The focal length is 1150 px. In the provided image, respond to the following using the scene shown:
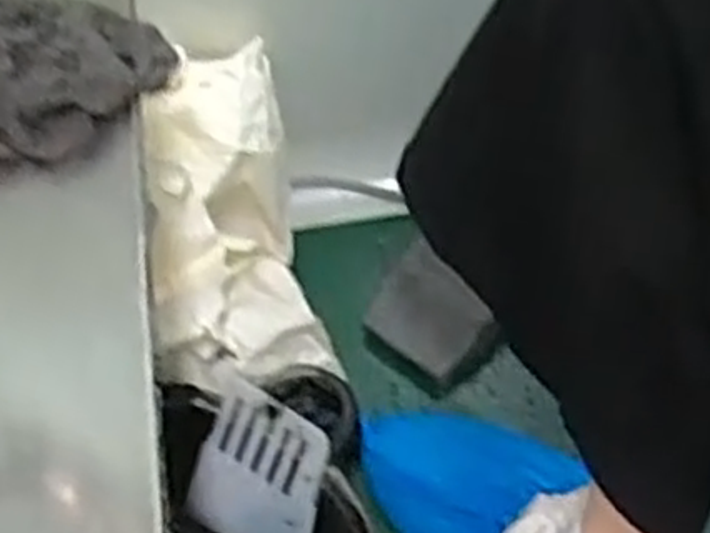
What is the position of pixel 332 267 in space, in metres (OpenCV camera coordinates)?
(-0.014, 0.001, 0.801)

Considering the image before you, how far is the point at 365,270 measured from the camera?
79.9 cm

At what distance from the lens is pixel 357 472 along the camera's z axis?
2.332 feet

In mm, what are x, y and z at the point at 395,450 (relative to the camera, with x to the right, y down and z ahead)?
(25, 114, 709)

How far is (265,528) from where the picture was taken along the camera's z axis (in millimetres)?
698

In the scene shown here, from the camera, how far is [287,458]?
2.233 feet

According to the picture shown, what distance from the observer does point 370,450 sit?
71.1 centimetres

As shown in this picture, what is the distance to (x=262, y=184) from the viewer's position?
2.410ft

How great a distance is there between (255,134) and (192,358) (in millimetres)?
141

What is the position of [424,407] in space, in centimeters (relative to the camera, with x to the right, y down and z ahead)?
(4.6, 9.4, 76.3)

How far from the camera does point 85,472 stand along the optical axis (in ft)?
2.120

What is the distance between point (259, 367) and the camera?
728mm

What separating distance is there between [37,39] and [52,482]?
26.6 centimetres

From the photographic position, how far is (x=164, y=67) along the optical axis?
0.514 meters
